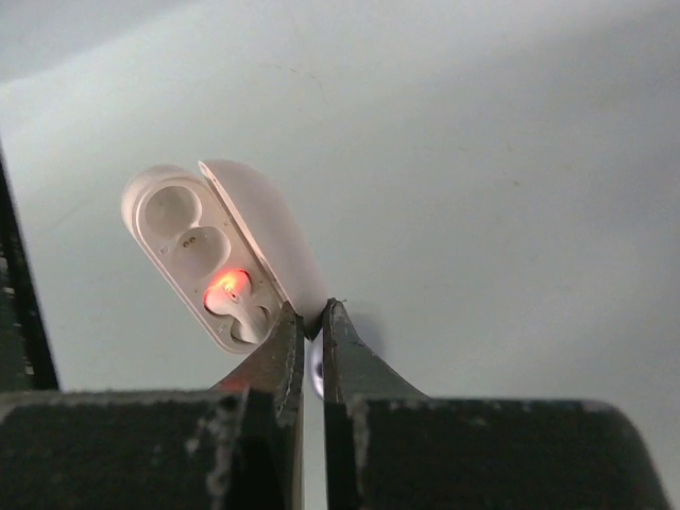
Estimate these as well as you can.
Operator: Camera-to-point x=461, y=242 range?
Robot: 42.4 cm
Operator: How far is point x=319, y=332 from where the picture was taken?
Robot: 11.2 cm
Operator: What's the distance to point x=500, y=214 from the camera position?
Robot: 42.8 cm
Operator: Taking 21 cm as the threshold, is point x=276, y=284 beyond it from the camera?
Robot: No
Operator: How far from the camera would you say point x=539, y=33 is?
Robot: 44.6 cm
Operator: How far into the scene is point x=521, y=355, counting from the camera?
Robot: 41.6 cm
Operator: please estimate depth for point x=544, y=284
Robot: 42.3 cm
